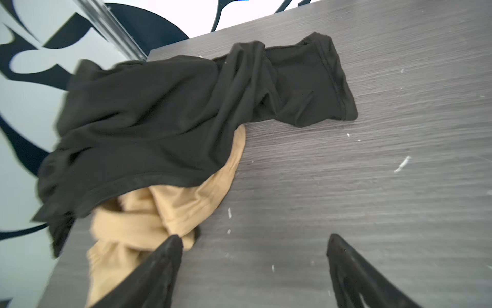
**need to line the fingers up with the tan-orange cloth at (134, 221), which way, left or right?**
left

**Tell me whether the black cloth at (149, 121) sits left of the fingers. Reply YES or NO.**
YES

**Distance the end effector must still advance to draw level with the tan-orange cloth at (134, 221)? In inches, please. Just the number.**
2

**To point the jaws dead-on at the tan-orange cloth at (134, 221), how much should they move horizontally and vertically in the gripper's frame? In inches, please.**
4 left and 2 down

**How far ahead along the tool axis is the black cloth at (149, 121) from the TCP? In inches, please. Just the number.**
4

